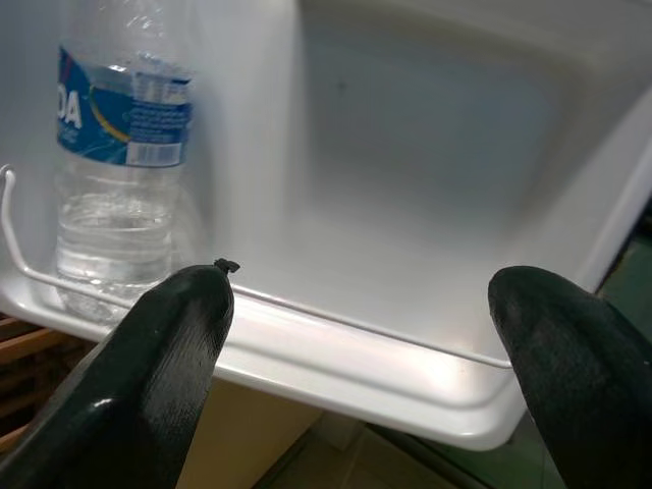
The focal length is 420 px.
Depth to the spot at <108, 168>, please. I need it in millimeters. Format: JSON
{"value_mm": 213}
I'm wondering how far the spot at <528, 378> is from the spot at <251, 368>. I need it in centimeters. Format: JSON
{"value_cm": 18.0}
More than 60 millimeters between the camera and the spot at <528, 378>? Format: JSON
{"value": true}
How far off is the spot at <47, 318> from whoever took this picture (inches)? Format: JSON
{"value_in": 9.0}
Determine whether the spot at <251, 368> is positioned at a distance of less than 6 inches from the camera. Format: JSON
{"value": false}
